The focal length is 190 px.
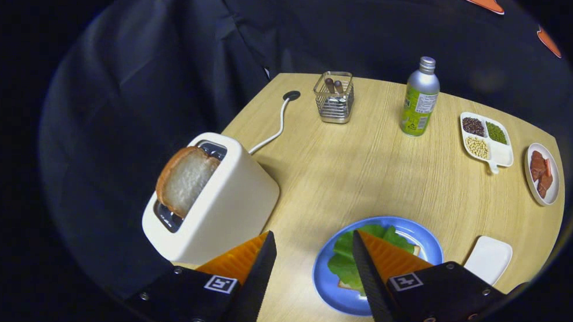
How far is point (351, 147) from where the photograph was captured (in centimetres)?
39.2

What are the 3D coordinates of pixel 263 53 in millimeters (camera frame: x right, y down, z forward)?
(-137, -611, 804)

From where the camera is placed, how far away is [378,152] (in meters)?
0.364

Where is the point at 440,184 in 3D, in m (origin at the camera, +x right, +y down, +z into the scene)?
(0.287, 0.054, 0.272)

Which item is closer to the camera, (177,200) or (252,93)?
(177,200)

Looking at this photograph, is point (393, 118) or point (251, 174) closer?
point (251, 174)

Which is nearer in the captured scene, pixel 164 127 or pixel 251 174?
pixel 251 174

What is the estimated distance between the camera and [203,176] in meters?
0.234

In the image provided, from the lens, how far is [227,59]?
0.769m

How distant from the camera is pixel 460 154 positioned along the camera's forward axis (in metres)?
0.282

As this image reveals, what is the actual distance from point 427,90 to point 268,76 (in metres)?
0.871

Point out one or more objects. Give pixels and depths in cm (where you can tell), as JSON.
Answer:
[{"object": "round wooden table", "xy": [367, 172], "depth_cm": 34.6}, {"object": "wire holder", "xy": [334, 98]}, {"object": "metal bottle", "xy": [420, 98], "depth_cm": 25.9}, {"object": "small white tray", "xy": [489, 258]}, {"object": "blue plate", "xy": [332, 294], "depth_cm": 21.8}, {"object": "cream toaster", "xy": [216, 210], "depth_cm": 22.7}]

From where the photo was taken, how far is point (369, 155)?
0.367m

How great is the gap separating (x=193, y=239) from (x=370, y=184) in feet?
1.023

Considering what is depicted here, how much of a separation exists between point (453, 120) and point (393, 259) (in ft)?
1.530

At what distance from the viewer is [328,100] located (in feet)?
1.269

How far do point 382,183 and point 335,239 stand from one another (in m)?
0.152

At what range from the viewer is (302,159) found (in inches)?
16.34
